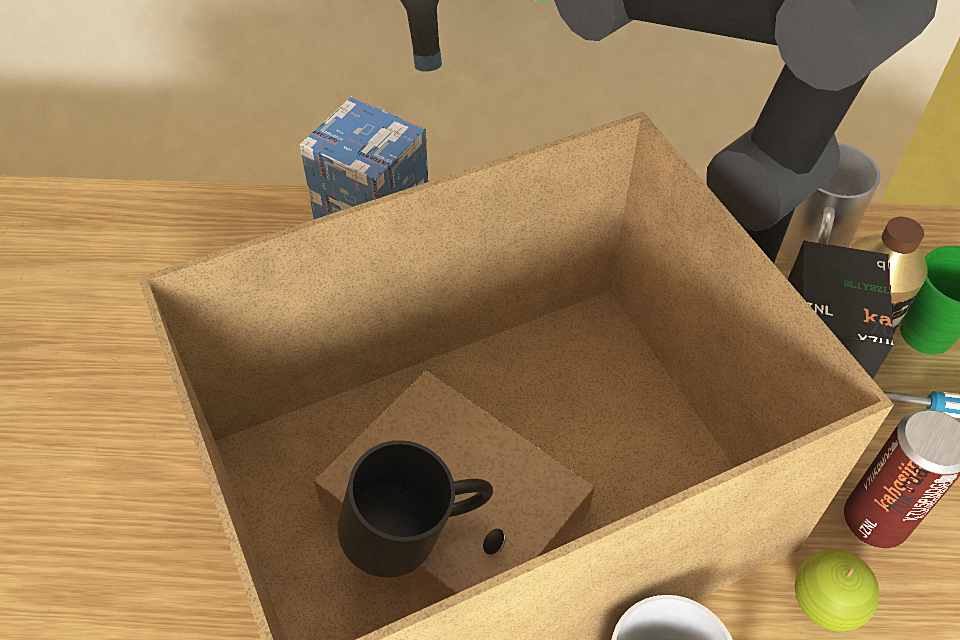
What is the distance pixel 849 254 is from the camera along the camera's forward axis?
2.438 ft

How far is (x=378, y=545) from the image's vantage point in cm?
66.5

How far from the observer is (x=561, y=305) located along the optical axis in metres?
0.92

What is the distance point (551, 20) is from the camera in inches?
47.63

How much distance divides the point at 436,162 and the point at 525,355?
0.59m

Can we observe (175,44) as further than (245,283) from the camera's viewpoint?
Yes

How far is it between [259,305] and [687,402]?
382mm

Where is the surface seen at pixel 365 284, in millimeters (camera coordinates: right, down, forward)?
(-90, -28, 766)

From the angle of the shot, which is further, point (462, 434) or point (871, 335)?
point (462, 434)

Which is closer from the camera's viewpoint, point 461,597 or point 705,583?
point 461,597

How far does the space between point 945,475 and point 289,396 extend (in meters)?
0.51

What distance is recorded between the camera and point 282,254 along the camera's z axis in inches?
27.54

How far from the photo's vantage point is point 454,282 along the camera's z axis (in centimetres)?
81.6

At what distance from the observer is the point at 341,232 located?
27.94 inches

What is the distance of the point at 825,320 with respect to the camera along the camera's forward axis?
2.313ft

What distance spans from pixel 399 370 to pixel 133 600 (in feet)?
0.95

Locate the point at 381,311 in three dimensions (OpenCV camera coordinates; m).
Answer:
(-0.081, -0.007, 0.801)
